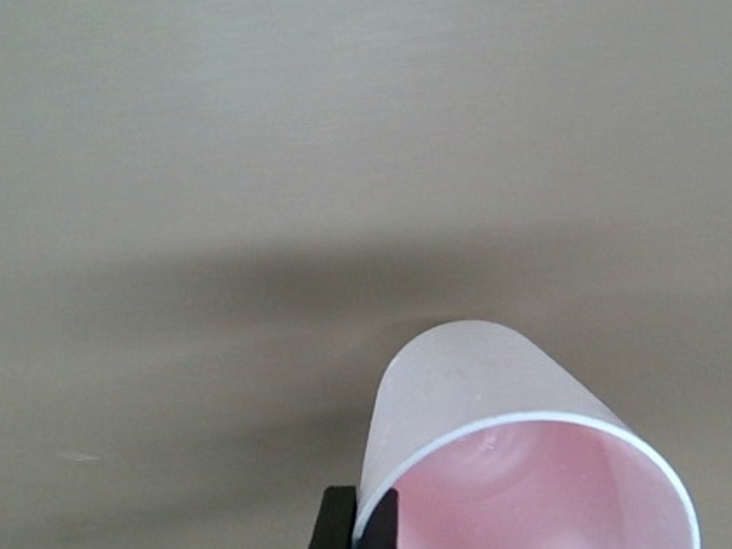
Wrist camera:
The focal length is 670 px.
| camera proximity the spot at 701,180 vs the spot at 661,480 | The spot at 661,480 |
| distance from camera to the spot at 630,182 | 0.249 meters |
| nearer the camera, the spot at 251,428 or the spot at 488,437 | The spot at 488,437 |
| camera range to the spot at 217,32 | 0.230 meters |
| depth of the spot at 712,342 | 0.264 meters |
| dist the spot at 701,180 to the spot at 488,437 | 0.130 meters |
